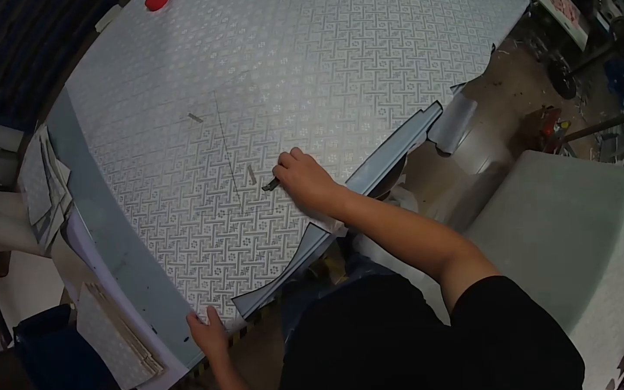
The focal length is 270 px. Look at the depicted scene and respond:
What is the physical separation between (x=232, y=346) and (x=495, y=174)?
6.428 feet

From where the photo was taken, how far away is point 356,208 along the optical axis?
0.444 metres

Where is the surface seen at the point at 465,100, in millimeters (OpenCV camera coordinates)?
(961, -601, 1405)

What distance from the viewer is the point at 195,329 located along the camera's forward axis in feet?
1.635

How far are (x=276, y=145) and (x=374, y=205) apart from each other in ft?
0.857

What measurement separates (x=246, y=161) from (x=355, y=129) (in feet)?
0.818

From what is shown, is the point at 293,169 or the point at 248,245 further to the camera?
the point at 248,245

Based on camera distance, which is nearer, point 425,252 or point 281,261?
point 425,252

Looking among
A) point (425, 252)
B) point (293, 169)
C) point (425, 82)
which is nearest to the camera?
point (425, 252)

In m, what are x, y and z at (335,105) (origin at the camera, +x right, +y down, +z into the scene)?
(0.052, -0.201, 0.573)

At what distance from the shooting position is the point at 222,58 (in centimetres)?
60.8

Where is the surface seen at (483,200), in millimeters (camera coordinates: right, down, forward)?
(966, 28, 1286)

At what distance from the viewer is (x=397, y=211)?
0.420 meters

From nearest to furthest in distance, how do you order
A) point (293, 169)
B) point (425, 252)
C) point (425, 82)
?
point (425, 252)
point (293, 169)
point (425, 82)

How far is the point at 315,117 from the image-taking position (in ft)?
1.887

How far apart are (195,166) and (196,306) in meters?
0.335

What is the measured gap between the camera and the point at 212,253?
0.574m

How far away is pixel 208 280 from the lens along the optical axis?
57.1 centimetres

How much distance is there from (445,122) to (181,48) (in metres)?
1.430

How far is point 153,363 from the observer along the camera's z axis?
54.5cm

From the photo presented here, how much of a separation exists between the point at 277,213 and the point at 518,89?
1893mm

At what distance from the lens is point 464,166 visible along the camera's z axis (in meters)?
1.389
